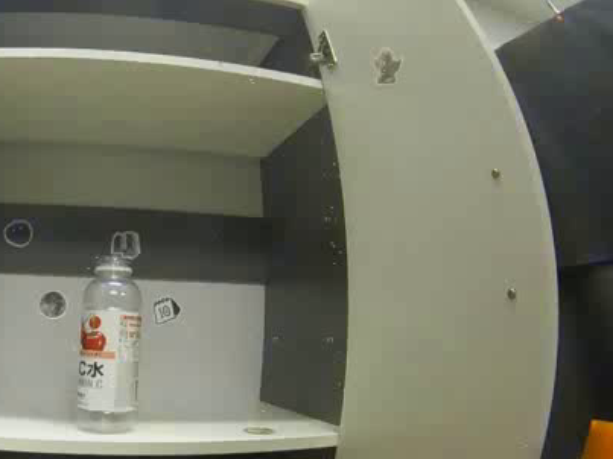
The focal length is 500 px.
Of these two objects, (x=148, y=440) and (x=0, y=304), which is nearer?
(x=148, y=440)

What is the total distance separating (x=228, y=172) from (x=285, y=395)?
0.38 m

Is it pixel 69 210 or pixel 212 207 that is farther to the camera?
pixel 212 207

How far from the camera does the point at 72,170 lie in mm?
640

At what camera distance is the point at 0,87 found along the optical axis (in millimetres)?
462

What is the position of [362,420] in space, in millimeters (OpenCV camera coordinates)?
(70, 202, 459)

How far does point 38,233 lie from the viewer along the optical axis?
59.9 centimetres

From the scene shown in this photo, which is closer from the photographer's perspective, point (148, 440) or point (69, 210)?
point (148, 440)

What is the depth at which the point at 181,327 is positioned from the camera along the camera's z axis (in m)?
0.68

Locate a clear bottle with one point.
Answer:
[110, 345]

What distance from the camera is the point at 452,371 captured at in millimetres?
374

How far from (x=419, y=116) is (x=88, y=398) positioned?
428 millimetres

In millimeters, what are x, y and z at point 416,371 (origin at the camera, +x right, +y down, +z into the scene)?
(105, 129, 413)

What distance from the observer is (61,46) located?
605 mm

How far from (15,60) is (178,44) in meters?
0.28

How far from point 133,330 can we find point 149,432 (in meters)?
0.12

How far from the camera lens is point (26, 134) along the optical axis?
597 millimetres

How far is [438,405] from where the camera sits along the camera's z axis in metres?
0.38
